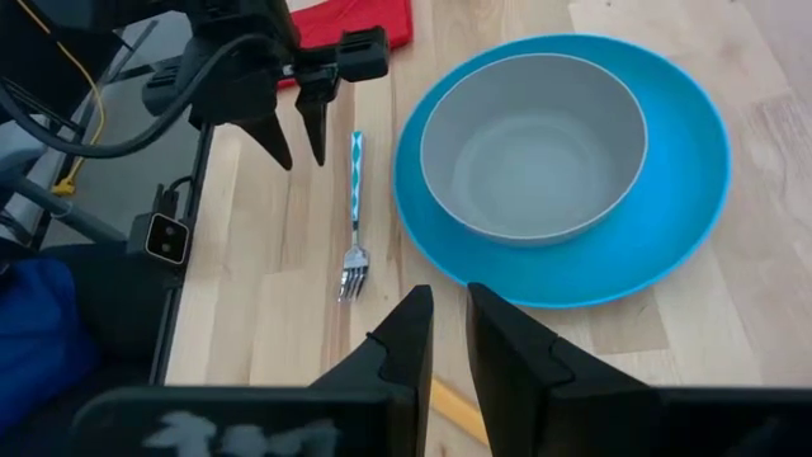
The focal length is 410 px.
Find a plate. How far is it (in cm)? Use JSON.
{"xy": [585, 272], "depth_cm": 29.8}
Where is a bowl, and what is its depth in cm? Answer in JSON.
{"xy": [534, 141], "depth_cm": 35.6}
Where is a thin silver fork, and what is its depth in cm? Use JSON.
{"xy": [357, 258], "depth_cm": 36.5}
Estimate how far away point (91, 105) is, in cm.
213.7
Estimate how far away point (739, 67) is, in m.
0.342
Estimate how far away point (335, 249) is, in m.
0.377
